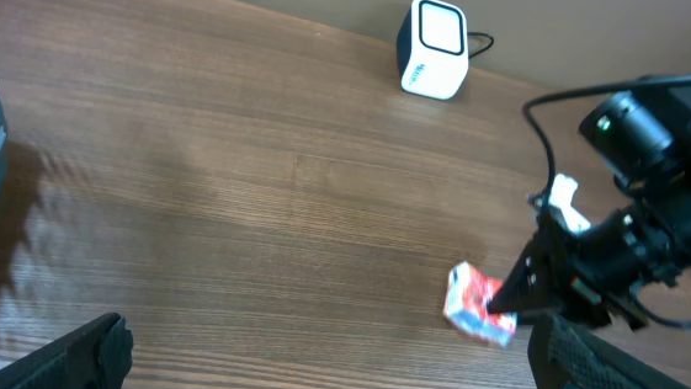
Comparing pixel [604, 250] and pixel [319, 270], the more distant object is pixel [319, 270].
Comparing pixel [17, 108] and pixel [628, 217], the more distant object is pixel [17, 108].
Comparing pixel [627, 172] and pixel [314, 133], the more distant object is pixel [314, 133].
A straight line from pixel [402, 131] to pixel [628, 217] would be 0.28 meters long.
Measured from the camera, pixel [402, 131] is 0.53 meters away.
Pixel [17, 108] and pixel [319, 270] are 0.33 meters apart.
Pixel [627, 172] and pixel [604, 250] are 0.06 meters apart.
